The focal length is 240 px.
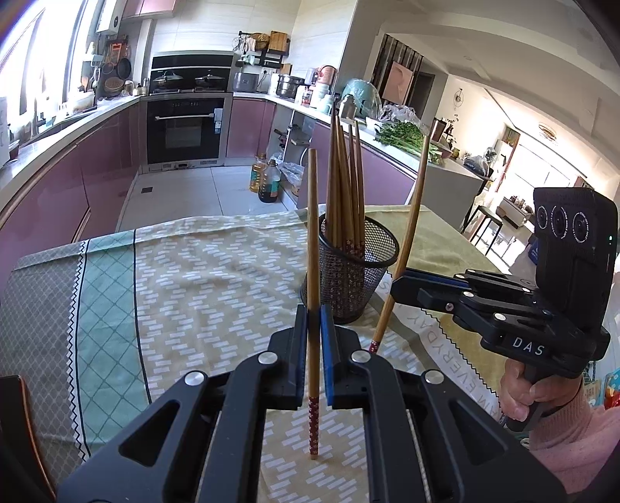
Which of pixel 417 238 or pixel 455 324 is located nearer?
pixel 455 324

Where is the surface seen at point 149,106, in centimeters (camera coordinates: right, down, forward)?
(-144.8, -127.6, 145.8)

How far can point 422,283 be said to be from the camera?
5.33 inches

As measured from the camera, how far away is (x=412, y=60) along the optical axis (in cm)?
268.9

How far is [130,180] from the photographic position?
1483 mm

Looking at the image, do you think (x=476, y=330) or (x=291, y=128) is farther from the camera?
(x=291, y=128)

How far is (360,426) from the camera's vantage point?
17.0 cm

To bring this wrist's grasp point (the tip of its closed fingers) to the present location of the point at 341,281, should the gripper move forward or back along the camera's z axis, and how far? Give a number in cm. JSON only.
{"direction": "forward", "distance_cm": 9.2}

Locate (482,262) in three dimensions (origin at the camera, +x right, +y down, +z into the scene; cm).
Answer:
(39.0, 2.9, 44.7)

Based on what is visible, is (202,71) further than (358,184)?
Yes

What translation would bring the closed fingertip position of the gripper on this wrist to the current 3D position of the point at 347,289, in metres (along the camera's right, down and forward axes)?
(0.034, 0.003, 0.096)

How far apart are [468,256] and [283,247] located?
0.407 m

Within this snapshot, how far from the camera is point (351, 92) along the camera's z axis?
1447 millimetres

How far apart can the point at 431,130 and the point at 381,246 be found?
47.55 inches

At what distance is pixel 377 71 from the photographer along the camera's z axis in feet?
8.734

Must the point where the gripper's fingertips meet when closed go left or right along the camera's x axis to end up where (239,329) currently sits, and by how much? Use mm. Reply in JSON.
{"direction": "left", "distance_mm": 74}

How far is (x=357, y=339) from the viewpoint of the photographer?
3.79 inches

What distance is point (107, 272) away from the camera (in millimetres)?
218

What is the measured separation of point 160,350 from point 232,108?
90.54 inches

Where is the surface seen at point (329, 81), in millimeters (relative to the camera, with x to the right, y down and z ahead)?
(129, -1295, 1487)

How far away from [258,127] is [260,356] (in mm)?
2474

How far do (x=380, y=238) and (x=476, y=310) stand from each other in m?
0.161

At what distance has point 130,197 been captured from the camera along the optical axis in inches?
59.29

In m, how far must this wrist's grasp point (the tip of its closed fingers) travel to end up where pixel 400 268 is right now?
0.064

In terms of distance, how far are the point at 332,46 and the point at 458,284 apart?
6.988 feet

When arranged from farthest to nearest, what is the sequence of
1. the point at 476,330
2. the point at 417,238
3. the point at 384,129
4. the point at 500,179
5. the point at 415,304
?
the point at 500,179
the point at 384,129
the point at 417,238
the point at 415,304
the point at 476,330

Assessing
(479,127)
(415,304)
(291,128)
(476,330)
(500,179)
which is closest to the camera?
(476,330)
